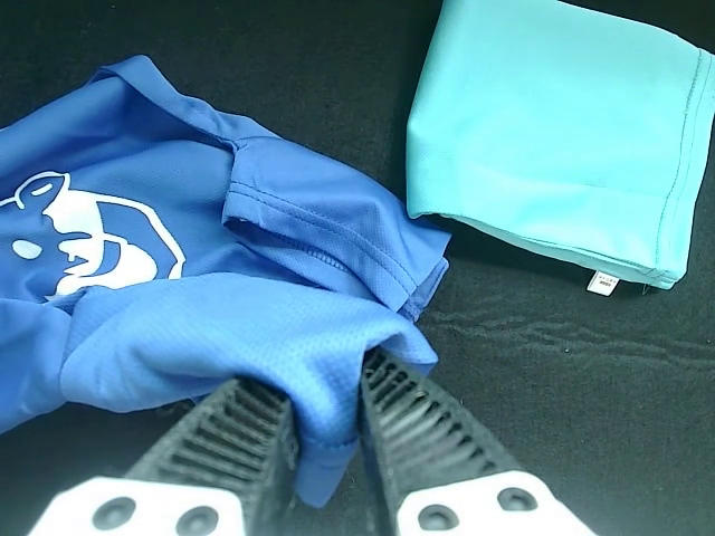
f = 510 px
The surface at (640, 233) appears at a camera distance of 28.1 cm.
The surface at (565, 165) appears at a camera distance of 28.1 cm.
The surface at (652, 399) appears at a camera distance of 29.4 cm.
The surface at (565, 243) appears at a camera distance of 27.1 cm.
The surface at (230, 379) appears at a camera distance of 10.7 cm.
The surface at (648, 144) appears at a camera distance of 29.0 cm.
